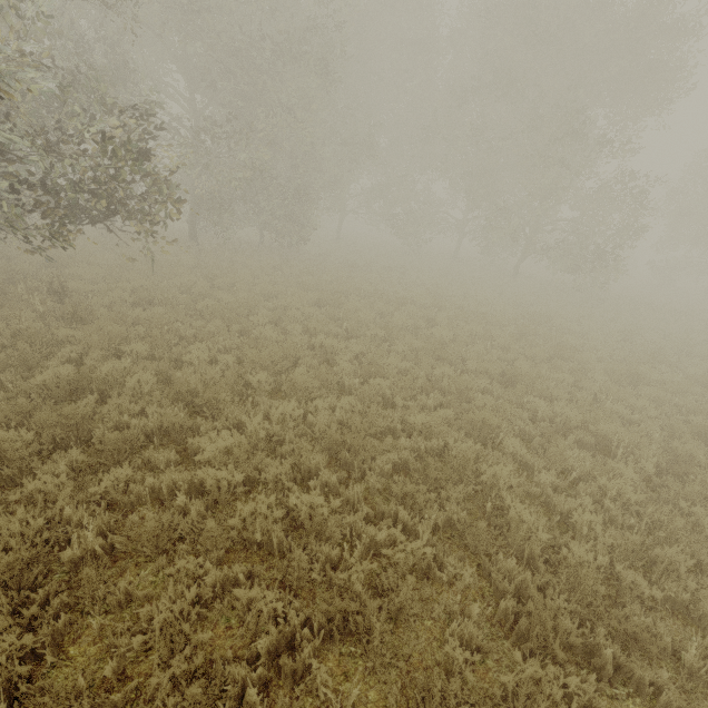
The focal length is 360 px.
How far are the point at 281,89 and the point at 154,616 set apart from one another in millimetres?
19058

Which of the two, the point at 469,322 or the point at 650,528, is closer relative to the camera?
the point at 650,528

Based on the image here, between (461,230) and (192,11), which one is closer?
(192,11)

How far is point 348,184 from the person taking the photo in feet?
79.6

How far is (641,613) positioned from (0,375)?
33.2 feet

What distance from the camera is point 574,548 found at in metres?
4.16

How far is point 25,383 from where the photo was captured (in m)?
6.03

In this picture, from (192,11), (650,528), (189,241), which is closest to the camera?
(650,528)

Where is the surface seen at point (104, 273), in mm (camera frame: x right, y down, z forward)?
(-8708, -2818, 12444)

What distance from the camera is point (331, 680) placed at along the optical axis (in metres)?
2.89

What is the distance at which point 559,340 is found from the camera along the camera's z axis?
11950 millimetres

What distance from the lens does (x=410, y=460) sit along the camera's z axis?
568 cm

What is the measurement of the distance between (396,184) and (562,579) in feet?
83.3

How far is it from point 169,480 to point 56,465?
1.47m

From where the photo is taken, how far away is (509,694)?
296 cm

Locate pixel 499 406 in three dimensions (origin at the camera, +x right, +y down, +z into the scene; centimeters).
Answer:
(311, 113, 761)

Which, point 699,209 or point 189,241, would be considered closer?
point 189,241

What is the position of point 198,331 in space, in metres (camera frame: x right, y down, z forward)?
(-4.29, -0.63, 9.87)

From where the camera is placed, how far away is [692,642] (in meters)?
3.78

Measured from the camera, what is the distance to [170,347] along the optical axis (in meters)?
8.84

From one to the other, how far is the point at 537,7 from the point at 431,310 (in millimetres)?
15244

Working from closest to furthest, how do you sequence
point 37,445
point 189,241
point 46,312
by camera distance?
point 37,445 < point 46,312 < point 189,241
